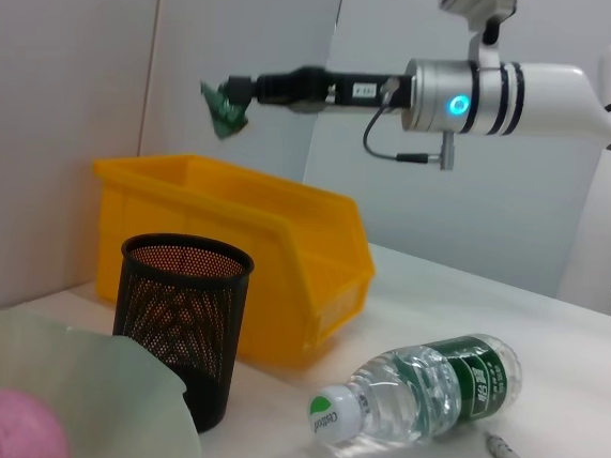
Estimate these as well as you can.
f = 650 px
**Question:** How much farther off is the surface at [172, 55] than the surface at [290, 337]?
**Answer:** 0.127 m

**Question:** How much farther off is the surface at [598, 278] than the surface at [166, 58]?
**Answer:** 1.814 m

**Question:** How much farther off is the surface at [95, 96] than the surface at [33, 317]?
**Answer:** 0.148 m

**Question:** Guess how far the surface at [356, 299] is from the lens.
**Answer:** 0.569 m

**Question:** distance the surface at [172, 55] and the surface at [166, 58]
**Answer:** 0.010 m

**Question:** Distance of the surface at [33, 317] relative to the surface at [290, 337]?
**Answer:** 0.181 m

